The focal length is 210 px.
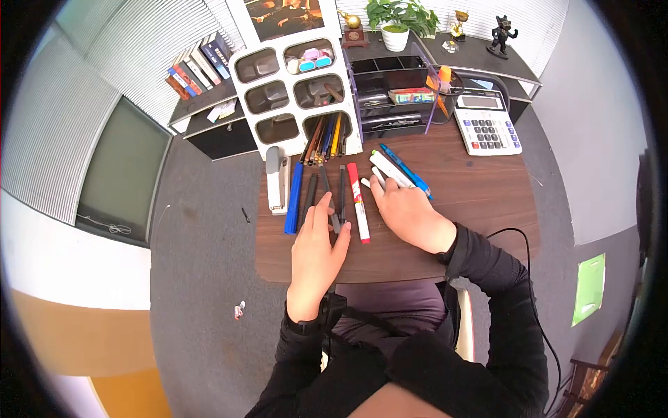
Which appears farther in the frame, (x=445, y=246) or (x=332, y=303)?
(x=332, y=303)

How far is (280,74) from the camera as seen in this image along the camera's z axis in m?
0.305

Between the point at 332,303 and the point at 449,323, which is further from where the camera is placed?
the point at 449,323

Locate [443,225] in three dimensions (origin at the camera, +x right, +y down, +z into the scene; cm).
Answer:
(15.3, 2.9, 25.0)

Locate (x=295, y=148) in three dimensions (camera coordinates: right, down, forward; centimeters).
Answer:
(-6.2, -11.1, 41.9)

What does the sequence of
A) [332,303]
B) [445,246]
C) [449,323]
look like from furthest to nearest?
[449,323], [332,303], [445,246]

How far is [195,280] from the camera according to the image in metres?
1.225

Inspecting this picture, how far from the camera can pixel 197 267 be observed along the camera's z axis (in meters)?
1.247

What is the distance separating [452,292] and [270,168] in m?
0.634

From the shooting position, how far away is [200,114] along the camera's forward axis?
1.092 metres

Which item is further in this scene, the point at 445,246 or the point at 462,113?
the point at 462,113

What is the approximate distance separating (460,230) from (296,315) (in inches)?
10.12

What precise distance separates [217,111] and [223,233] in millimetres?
766

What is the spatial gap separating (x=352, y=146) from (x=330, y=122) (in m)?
0.063

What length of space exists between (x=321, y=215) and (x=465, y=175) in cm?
28.1

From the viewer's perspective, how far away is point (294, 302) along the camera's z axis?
27.3 centimetres

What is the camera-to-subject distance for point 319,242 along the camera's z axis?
0.912ft

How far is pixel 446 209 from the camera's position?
13.17 inches

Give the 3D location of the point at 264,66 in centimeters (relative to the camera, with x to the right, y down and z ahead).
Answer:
(-13.7, -30.3, 39.1)

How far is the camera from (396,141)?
15.35 inches

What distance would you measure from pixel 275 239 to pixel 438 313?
425 mm

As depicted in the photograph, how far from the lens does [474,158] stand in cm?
34.5

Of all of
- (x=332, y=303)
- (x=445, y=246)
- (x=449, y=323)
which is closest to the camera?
(x=445, y=246)
